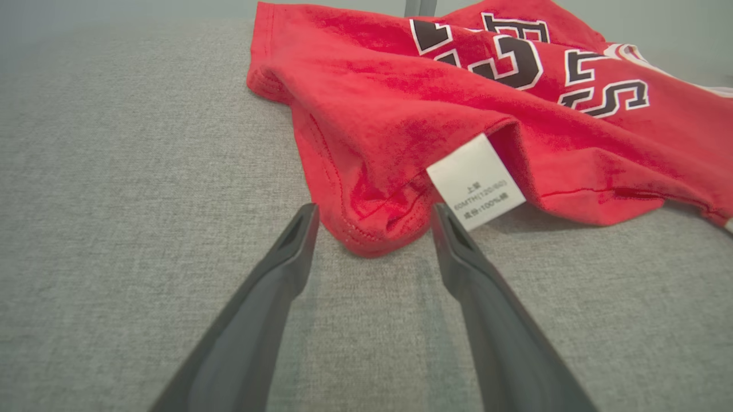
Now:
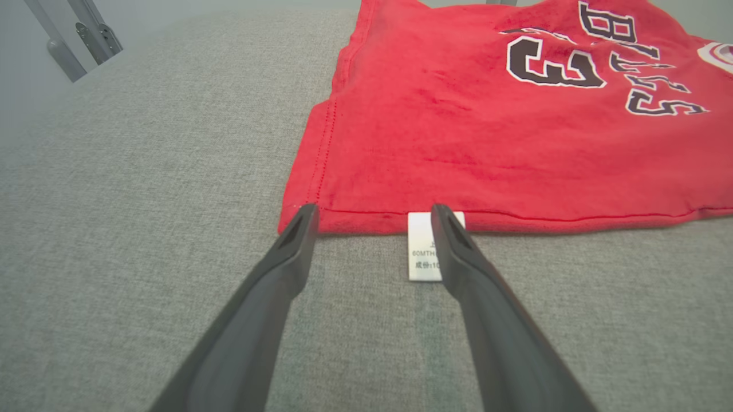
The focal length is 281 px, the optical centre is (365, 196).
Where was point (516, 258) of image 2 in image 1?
[412, 369]
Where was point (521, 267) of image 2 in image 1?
[419, 382]
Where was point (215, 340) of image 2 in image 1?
on the gripper
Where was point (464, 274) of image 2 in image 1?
on the gripper
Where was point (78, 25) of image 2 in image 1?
out of view
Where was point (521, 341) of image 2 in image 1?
on the gripper
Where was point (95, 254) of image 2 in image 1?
out of view
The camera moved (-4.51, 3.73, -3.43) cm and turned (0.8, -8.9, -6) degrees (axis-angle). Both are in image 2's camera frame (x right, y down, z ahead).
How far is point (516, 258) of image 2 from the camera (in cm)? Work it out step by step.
Same point in image 1: (412, 369)
Lens distortion: small
Without the rotation = (412, 369) rotated by (-0.8, 8.9, 6) degrees = (439, 387)
Parallax in y = 387 - 258 = 129 px
Pixels from centre = 387 - 196 = 191 px
Depth = (focal length * move down - pixels from centre * move ahead) / parallax = (281 * 3.73 - 191 * (-3.43)) / 129 = (1048.13 - (-655.13)) / 129 = 1703.26 / 129 = 13.2 cm
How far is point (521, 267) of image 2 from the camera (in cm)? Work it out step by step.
Same point in image 1: (419, 382)
Lens distortion: small
Without the rotation = (419, 382) rotated by (-0.8, 8.9, 6) degrees = (445, 402)
Parallax in y = 402 - 267 = 135 px
Pixels from centre = 402 - 196 = 206 px
Depth = (focal length * move down - pixels from centre * move ahead) / parallax = (281 * 3.73 - 206 * (-3.43)) / 135 = (1048.13 - (-706.58)) / 135 = 1754.71 / 135 = 13.0 cm
